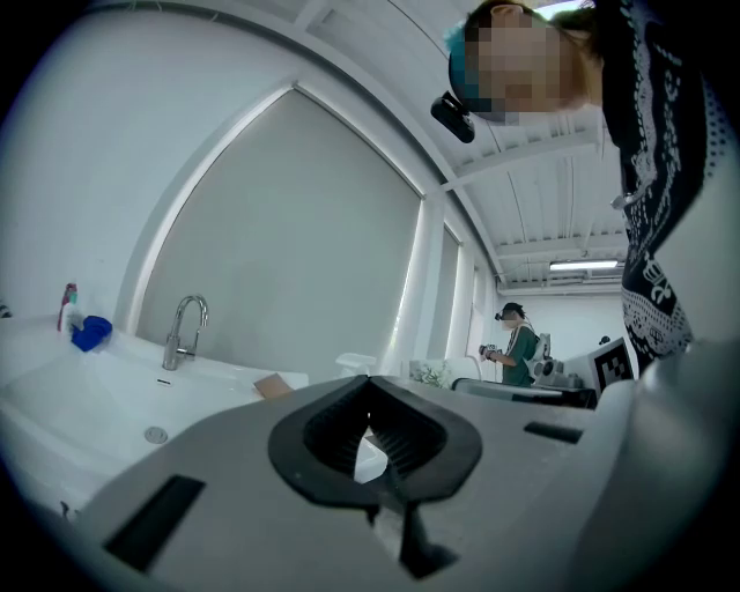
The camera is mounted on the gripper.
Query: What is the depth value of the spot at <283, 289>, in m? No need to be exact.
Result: It's about 0.84 meters away.
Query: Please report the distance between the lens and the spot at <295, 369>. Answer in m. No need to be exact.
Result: Roughly 0.87 meters from the viewpoint.
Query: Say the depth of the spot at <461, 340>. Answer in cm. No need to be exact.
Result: Somewhere near 207 centimeters.
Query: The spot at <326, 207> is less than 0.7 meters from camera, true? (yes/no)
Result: No
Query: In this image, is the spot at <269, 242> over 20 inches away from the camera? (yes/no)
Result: Yes
